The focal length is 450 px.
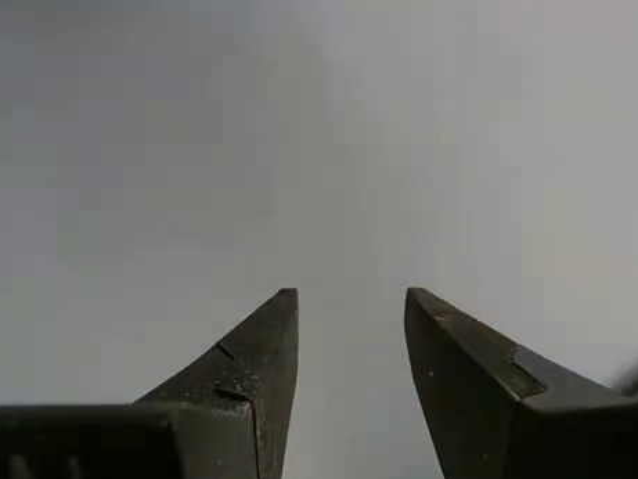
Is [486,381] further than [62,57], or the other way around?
[62,57]

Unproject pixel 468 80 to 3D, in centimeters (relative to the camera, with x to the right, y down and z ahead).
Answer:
(8.5, -9.0, 25.2)

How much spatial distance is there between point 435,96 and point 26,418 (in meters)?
0.250

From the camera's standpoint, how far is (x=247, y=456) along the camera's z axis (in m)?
0.053

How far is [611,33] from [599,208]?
0.111m

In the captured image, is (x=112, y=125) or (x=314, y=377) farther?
(x=314, y=377)

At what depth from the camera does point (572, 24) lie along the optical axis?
263mm

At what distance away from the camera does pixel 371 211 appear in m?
0.254

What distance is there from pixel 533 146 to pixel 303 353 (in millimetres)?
190

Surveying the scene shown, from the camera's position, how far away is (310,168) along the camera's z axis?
23.8cm

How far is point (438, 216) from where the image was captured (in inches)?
10.58

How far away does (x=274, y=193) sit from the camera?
235 millimetres

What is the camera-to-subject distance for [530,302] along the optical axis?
0.308 metres

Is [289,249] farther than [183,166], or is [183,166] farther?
[289,249]

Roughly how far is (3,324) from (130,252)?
0.067 meters

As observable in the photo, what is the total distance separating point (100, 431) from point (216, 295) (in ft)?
0.691

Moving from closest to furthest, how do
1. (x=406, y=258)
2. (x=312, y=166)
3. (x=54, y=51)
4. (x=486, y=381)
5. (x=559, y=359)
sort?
(x=486, y=381), (x=54, y=51), (x=312, y=166), (x=406, y=258), (x=559, y=359)

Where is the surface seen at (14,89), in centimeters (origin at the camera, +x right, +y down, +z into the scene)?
(-13.0, -6.4, 19.1)

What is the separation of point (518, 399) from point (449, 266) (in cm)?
22.6

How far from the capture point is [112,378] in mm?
234

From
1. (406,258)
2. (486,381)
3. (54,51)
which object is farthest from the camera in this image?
(406,258)

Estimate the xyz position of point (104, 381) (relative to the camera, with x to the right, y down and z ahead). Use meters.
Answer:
(-0.112, 0.074, 0.233)

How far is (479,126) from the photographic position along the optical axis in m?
0.262
